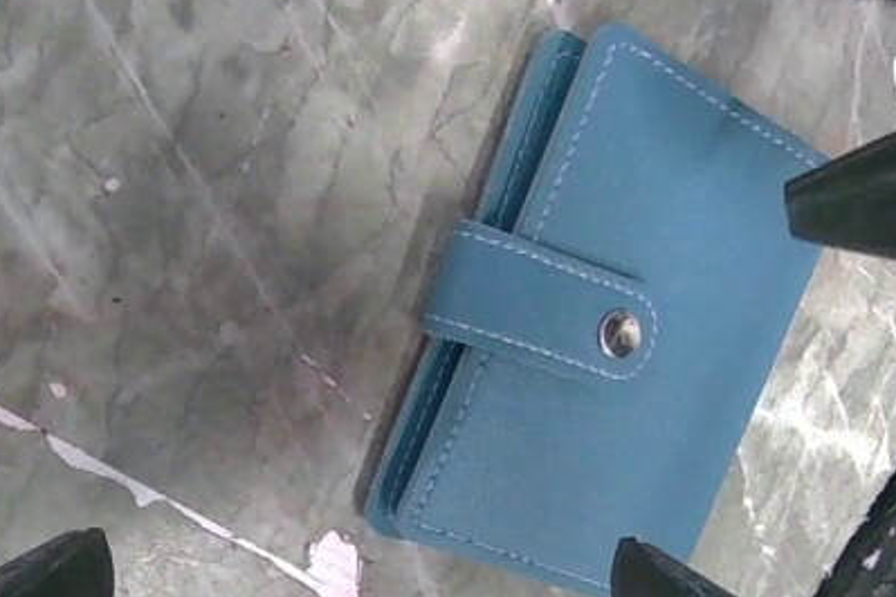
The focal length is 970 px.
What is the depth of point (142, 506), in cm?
18.0
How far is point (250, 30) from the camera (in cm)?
16.6
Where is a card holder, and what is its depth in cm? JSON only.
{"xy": [627, 268], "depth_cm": 19.0}
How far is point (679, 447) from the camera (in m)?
0.206
